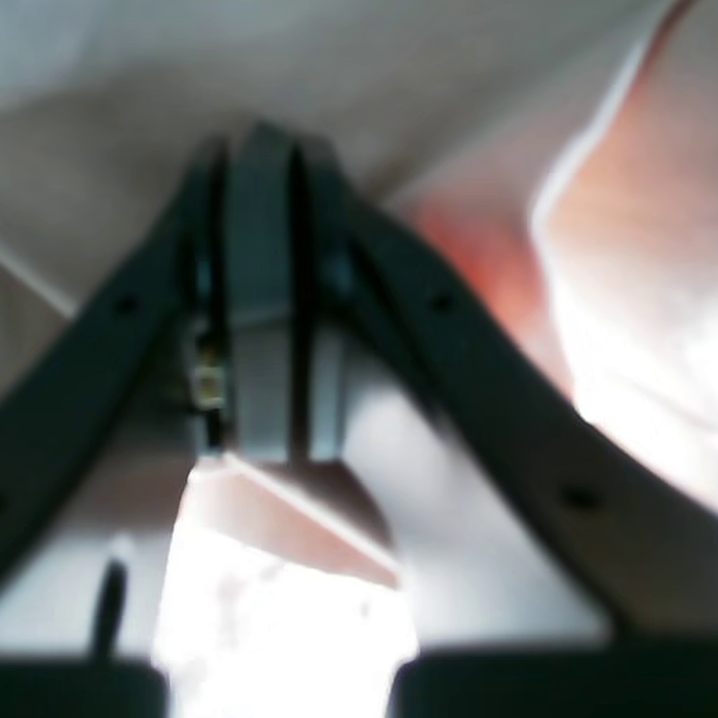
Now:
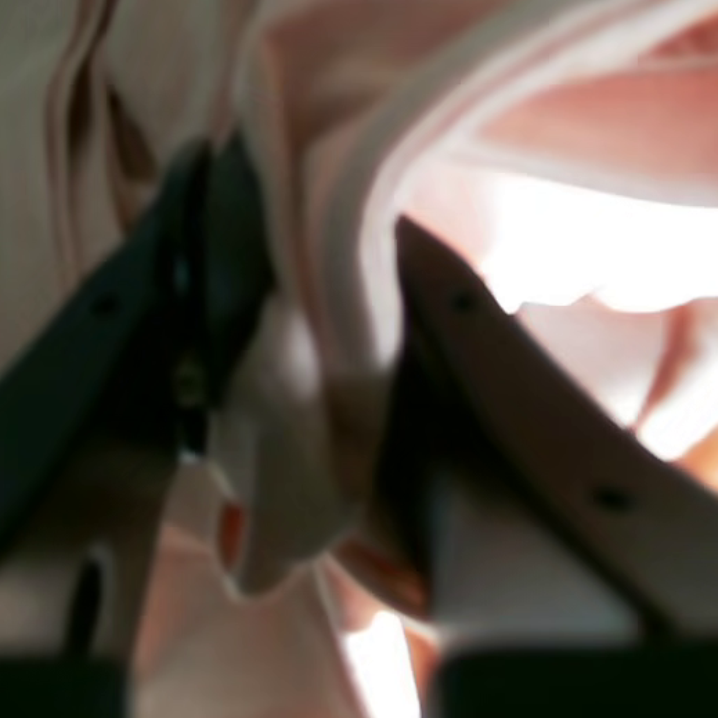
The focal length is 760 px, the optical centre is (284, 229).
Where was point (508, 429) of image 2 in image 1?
on the gripper
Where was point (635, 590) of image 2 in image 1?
on the gripper
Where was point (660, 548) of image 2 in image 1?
on the gripper
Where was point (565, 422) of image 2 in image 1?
on the gripper
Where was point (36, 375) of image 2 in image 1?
on the gripper
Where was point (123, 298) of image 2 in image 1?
on the gripper
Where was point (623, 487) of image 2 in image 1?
on the gripper
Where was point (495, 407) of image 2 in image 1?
on the gripper
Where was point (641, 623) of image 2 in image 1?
on the gripper
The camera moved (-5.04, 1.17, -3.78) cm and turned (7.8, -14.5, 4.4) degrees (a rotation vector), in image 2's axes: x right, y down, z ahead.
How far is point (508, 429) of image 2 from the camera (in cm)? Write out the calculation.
Same point in image 1: it moves with the camera, so can't triangulate
Depth ≈ 6.7 cm
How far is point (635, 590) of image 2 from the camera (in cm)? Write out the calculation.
Same point in image 1: it moves with the camera, so can't triangulate
Depth ≈ 5.0 cm
